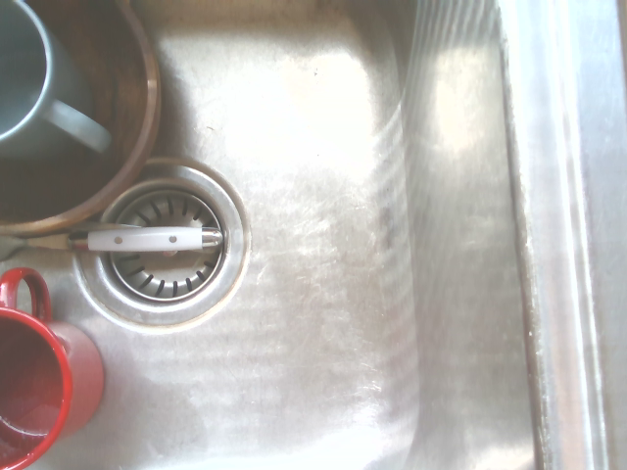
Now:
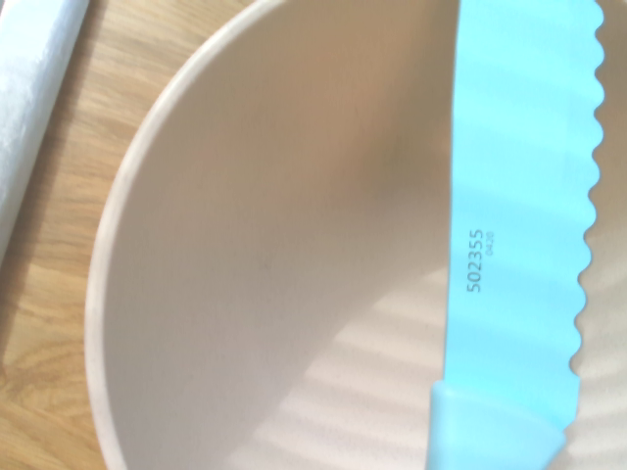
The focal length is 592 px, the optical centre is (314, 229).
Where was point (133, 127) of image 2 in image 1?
out of view
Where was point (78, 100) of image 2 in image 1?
out of view
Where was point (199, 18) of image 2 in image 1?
out of view
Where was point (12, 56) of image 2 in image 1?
[599, 160]
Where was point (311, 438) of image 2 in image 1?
out of view
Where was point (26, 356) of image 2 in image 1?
out of view
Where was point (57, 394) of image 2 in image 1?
out of view
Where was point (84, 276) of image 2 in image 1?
out of view
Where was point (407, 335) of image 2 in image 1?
out of view
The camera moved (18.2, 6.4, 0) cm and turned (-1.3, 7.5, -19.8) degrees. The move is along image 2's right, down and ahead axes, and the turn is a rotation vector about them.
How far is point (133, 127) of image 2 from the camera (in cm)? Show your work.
Match in image 1: out of view, so can't triangulate
Estimated depth ≈ 22.8 cm
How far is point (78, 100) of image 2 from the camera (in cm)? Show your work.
Match in image 1: out of view, so can't triangulate
Estimated depth ≈ 22.5 cm
